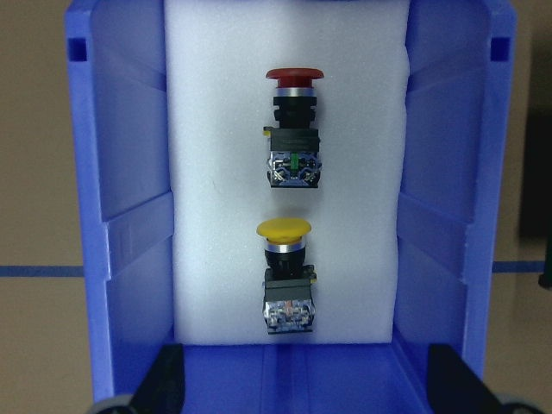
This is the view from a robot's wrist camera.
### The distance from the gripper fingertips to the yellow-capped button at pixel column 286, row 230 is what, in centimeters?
12.8cm

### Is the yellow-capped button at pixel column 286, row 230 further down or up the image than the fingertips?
up

